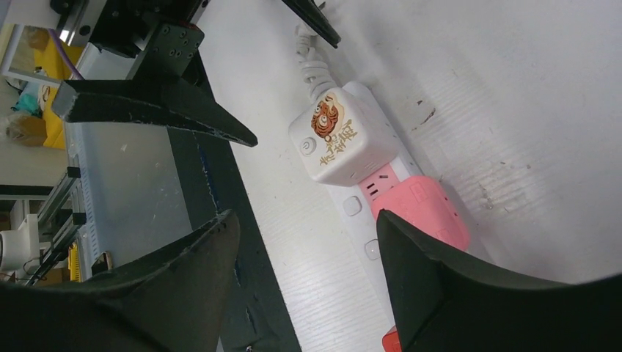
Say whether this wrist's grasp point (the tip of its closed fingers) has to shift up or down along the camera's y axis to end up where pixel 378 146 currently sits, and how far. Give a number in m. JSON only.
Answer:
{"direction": "up", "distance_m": 0.041}

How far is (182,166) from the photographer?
0.50 metres

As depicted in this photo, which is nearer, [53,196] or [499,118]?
[499,118]

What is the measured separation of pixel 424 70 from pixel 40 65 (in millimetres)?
3088

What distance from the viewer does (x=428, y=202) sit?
22.4cm

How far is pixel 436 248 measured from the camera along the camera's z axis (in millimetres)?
96

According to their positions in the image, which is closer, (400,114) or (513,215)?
(513,215)

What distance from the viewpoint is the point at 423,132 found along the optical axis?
11.00 inches

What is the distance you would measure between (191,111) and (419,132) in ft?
0.62

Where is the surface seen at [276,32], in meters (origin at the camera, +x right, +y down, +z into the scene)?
(-0.045, -0.186, 0.400)

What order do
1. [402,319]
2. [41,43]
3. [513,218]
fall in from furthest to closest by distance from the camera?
[41,43], [513,218], [402,319]

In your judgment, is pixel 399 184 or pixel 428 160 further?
pixel 428 160

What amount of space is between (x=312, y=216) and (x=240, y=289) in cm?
14.7

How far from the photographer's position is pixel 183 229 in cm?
48.6

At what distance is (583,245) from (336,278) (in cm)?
20.0

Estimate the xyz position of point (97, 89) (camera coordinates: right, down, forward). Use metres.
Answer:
(-0.118, -0.049, 0.173)

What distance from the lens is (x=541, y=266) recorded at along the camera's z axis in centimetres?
22.3

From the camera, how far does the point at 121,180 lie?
2.067 feet

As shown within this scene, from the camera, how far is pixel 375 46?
316 millimetres

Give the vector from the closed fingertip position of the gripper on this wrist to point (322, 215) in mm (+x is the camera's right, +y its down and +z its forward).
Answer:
(13, 21, 186)

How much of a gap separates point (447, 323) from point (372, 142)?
15.7 cm

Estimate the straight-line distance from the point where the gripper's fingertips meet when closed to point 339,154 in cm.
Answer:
8.7

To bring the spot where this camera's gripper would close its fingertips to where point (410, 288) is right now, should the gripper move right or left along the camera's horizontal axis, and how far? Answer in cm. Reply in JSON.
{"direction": "right", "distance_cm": 3.3}

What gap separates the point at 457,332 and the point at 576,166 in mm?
213

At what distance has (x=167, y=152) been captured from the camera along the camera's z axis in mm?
533

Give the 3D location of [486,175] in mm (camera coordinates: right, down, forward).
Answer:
(137, -3, 247)

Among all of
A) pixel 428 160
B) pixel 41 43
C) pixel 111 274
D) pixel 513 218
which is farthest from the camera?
pixel 41 43
